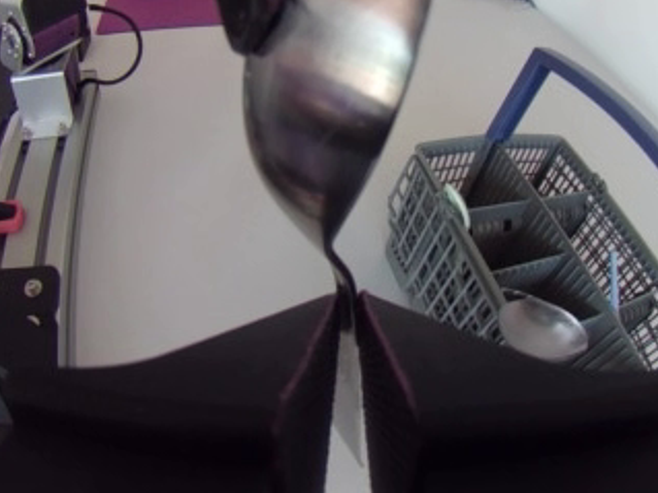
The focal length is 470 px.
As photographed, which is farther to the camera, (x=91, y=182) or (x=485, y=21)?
(x=485, y=21)

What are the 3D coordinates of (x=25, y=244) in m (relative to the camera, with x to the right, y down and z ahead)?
(-0.237, 0.007, 0.312)

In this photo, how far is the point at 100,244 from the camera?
0.37 m

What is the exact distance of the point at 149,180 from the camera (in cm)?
42.5

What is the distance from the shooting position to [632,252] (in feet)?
1.00

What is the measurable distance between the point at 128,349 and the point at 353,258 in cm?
20.0

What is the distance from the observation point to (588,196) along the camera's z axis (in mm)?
340

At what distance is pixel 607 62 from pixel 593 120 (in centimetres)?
26.8

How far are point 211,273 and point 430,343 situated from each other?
0.32m

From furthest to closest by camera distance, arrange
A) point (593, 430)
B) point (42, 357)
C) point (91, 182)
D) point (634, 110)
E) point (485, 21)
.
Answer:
1. point (485, 21)
2. point (91, 182)
3. point (42, 357)
4. point (634, 110)
5. point (593, 430)

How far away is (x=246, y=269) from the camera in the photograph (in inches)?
15.03

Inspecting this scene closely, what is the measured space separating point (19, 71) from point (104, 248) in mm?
185

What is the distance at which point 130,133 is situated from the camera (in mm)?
462

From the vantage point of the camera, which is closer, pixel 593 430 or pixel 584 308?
pixel 593 430

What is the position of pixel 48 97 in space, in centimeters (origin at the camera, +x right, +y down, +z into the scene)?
(-26.9, -13.0, 37.1)

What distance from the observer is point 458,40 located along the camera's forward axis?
2.320 feet

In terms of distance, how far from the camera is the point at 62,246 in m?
0.32

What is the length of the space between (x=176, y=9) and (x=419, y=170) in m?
0.55

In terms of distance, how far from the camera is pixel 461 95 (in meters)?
0.59

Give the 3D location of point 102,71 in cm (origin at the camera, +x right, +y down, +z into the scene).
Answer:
(-29.7, -21.6, 52.5)

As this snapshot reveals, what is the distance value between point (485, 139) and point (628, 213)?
11.62 inches

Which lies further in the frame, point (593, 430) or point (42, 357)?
point (42, 357)

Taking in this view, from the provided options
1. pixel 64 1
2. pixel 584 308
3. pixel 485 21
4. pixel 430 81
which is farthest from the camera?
pixel 485 21
